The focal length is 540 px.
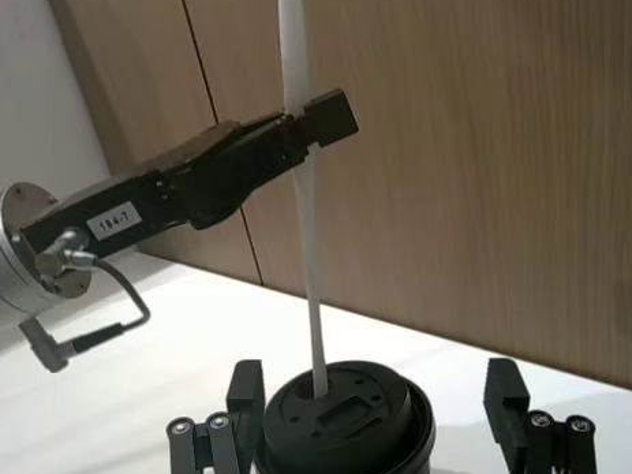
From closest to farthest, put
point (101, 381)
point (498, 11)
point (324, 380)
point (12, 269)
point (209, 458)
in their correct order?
1. point (209, 458)
2. point (12, 269)
3. point (324, 380)
4. point (498, 11)
5. point (101, 381)

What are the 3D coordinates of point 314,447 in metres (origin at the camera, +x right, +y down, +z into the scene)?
(-0.001, 0.091, 0.227)

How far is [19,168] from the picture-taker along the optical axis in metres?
0.804

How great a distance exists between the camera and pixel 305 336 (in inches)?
21.03

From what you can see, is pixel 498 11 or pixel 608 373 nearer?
pixel 498 11

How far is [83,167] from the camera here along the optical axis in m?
0.861

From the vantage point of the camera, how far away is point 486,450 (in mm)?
342

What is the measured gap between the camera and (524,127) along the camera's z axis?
34.7 cm

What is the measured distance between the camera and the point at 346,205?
50.5 centimetres

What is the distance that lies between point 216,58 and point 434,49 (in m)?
0.266

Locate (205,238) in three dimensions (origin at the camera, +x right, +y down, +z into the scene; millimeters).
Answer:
(-151, 3, 746)

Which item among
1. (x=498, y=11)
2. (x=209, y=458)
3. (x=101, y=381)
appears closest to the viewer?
(x=209, y=458)

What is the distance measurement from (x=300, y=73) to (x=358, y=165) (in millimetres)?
266

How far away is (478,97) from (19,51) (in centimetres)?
69.2

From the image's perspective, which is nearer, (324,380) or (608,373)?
(324,380)

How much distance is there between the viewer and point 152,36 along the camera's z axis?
0.633m

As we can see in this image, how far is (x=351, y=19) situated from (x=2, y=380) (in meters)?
0.530

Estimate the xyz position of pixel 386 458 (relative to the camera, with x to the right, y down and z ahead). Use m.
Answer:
(0.031, 0.096, 0.225)

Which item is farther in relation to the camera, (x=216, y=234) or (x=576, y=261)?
(x=216, y=234)

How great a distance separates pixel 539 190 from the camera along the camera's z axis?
0.356 metres

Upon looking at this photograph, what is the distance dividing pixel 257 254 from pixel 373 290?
18.7 centimetres

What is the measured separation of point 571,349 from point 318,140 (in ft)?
0.922

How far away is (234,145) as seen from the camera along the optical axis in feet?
0.667
